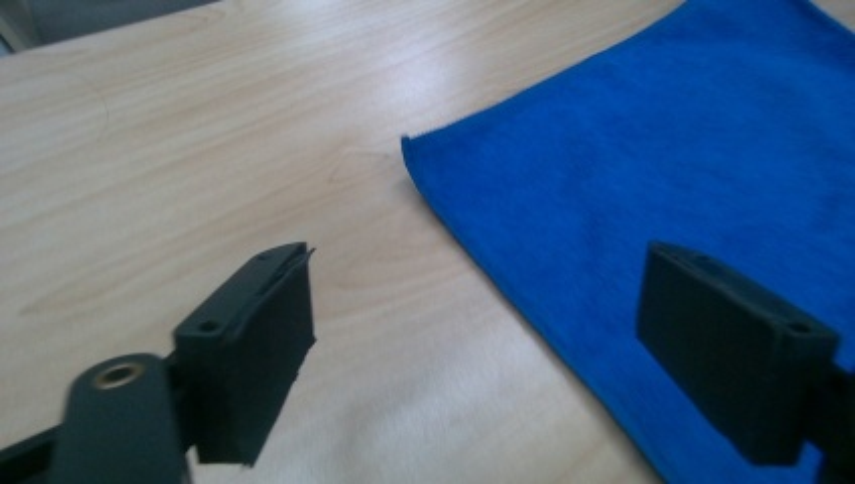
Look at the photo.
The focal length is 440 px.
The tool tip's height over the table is 56 mm.
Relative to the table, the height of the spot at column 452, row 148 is 0 mm.
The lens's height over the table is 153 mm.
